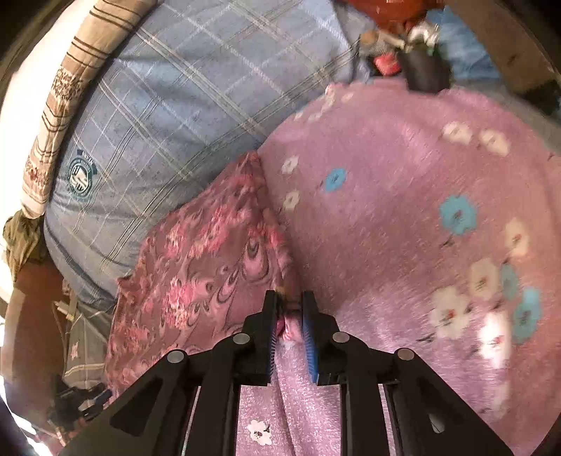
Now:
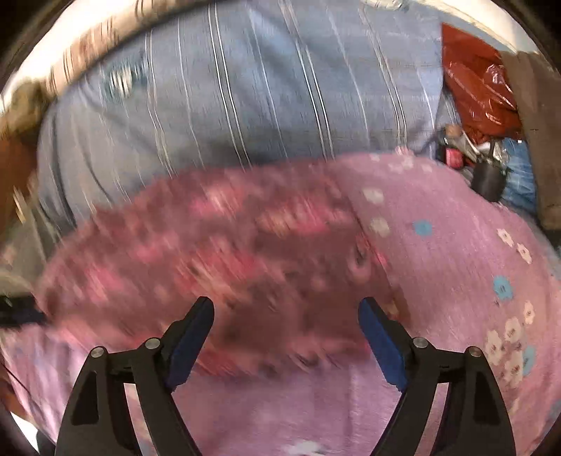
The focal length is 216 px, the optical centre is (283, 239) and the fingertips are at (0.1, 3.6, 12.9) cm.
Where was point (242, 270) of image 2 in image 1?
[187, 297]
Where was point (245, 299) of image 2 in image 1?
[195, 316]
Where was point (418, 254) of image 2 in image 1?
[327, 217]
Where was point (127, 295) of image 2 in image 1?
[146, 339]
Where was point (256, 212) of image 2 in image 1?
[190, 243]
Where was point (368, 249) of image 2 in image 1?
[261, 238]
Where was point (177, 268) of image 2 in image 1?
[164, 309]
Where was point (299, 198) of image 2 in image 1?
[214, 215]
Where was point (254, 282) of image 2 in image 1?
[194, 303]
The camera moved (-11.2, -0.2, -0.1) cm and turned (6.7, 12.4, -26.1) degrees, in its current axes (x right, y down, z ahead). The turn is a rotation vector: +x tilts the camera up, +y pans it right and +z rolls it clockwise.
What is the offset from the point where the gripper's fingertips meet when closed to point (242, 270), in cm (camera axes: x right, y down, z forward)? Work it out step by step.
Match in image 1: (187, 297)
Lens distortion: too large to triangulate
Depth ≈ 15.3 cm
Right of the camera = (x - centre x) · depth / focal length = (242 - 283) · 15.3 / 216 = -2.9 cm
Down from the camera = (y - centre y) · depth / focal length = (270 - 239) · 15.3 / 216 = 2.2 cm
Offset = (right, down, depth) - fingertips = (-2.9, 2.2, 15.3) - (0.1, 3.6, 12.9) = (-3.0, -1.4, 2.4) cm
Would closing now pinch that exact spot? no
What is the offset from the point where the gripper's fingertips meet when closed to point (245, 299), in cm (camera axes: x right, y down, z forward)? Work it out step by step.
Match in image 1: (195, 316)
Lens distortion: too large to triangulate
Depth ≈ 13.9 cm
Right of the camera = (x - centre x) · depth / focal length = (245 - 283) · 13.9 / 216 = -2.4 cm
Down from the camera = (y - centre y) · depth / focal length = (299 - 239) · 13.9 / 216 = 3.9 cm
Offset = (right, down, depth) - fingertips = (-2.4, 3.9, 13.9) - (0.1, 3.6, 12.9) = (-2.5, 0.3, 1.0) cm
Would closing now pinch that exact spot? maybe
